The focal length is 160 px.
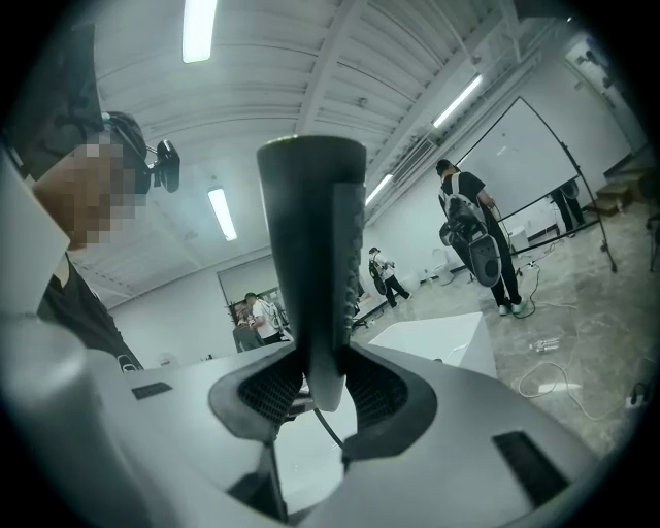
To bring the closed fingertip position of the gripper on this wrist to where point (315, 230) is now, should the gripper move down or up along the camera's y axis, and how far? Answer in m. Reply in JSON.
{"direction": "up", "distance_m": 0.064}

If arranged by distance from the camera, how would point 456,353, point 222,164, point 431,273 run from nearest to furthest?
1. point 456,353
2. point 222,164
3. point 431,273

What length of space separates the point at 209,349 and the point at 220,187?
9.849 ft

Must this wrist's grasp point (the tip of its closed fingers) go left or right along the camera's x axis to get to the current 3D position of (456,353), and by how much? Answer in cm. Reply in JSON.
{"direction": "right", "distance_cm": 55.1}

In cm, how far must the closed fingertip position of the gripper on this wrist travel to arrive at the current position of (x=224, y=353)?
364.0

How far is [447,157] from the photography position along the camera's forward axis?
2.414 m

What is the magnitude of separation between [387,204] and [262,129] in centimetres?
358.7

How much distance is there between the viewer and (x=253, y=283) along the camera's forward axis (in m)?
3.344

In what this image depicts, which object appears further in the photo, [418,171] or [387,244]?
[387,244]

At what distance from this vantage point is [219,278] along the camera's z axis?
10.038 ft

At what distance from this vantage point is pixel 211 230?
2254 millimetres

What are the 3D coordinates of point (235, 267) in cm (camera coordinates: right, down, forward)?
(-210.6, 2.5, 329.2)

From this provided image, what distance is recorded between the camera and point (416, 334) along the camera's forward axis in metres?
0.948

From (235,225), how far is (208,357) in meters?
2.658

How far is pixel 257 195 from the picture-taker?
2146 millimetres

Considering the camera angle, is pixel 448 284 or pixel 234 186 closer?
pixel 234 186

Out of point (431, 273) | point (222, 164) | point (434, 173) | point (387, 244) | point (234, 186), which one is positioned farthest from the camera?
point (387, 244)

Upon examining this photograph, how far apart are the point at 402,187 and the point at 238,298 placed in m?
4.620

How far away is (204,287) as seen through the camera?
9.349 ft

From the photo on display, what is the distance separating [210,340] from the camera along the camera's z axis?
2.552 meters

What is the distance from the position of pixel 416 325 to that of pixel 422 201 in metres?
3.508

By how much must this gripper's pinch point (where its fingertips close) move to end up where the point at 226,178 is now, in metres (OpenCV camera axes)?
(-1.248, -1.147, 1.487)

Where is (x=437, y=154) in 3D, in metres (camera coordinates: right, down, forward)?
(2.261, -2.299, 2.373)

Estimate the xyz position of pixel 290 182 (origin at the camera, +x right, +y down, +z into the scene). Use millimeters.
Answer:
(-12, -27, 45)

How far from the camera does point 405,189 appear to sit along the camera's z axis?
3.377 m

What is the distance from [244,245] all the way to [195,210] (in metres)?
1.555
